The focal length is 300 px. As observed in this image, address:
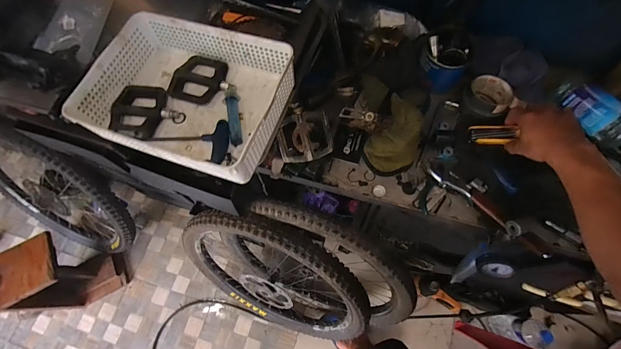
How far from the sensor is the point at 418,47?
0.646 m

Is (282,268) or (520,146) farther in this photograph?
(282,268)

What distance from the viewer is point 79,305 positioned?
1.287 meters

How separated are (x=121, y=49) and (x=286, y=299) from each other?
2.672 ft

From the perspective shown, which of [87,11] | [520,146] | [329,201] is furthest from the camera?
[329,201]

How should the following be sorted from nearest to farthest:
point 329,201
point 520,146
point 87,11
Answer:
point 520,146
point 87,11
point 329,201

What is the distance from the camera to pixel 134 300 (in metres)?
1.311

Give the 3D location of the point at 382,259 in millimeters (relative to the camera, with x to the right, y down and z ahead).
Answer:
(184, 216, 771)

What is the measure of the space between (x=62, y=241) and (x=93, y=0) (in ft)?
3.786

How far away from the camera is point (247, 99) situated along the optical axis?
0.577 metres

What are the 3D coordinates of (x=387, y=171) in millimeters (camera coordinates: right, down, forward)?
(153, -6, 602)

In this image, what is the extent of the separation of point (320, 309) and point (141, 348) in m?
0.755

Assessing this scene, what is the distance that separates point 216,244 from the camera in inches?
53.39

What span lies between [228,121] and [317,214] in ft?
1.125

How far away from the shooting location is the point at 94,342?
49.81 inches

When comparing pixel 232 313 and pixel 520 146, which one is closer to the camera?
pixel 520 146

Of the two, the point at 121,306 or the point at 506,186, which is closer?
the point at 506,186

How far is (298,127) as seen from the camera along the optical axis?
0.559 m

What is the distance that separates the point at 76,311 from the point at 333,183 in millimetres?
1390

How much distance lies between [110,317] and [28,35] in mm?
1130

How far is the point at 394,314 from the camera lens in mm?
957

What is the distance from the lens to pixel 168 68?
0.615 meters

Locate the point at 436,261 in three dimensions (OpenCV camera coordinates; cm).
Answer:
(34.1, 23.6, 81.6)
